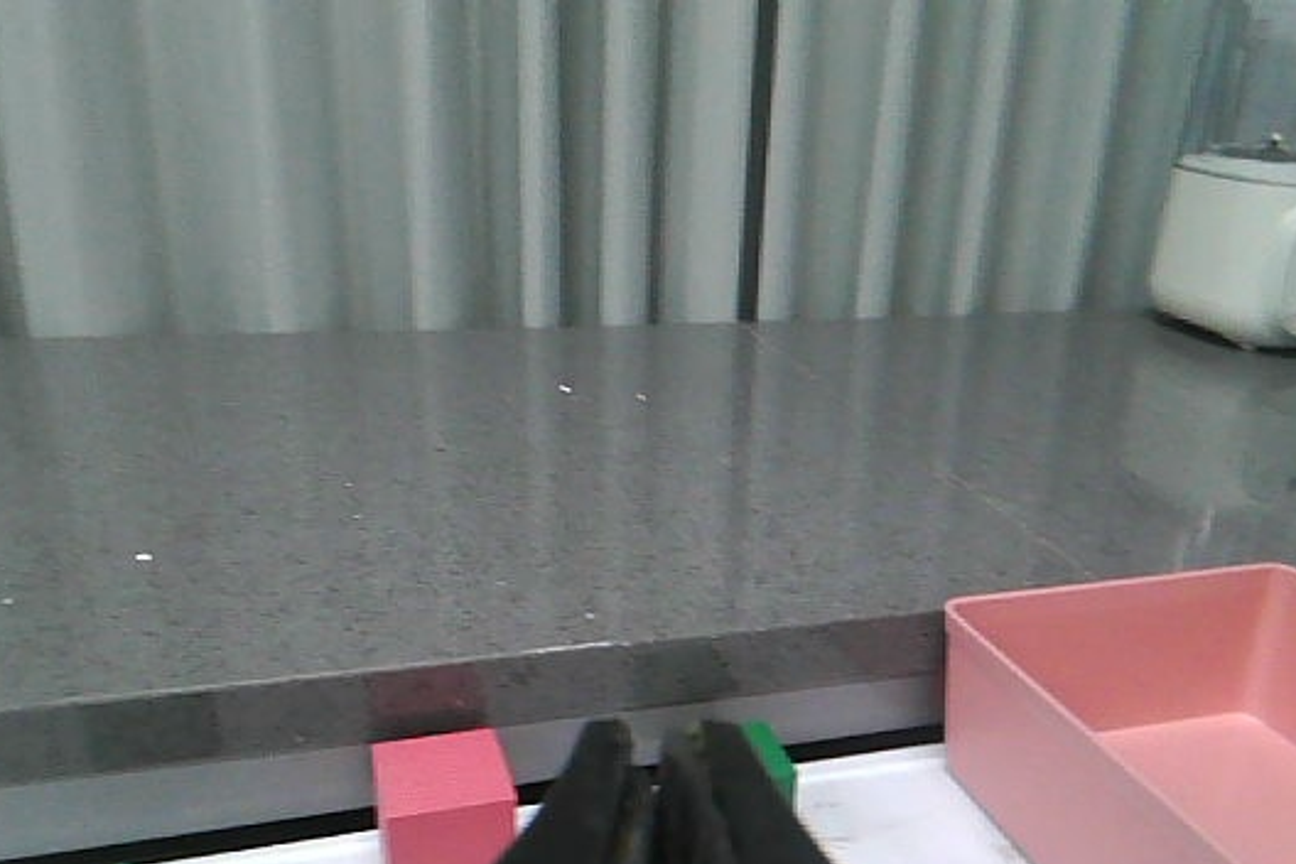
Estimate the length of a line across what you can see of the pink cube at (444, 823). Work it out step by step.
True size: about 5.8 cm
Edges: (382, 832), (513, 815)
Size in pixels = sqrt((513 - 382)^2 + (832 - 815)^2) = 132 px
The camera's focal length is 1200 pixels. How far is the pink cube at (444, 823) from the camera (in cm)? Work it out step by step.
Distance from the camera = focal length * true size / size in pixels = 1200 * 5.8 / 132 = 52.7 cm
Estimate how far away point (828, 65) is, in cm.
117.9
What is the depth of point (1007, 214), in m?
1.326
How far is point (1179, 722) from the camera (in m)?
0.749
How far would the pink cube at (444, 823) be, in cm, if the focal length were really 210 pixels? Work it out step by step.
Distance from the camera = focal length * true size / size in pixels = 210 * 5.8 / 132 = 9.2 cm
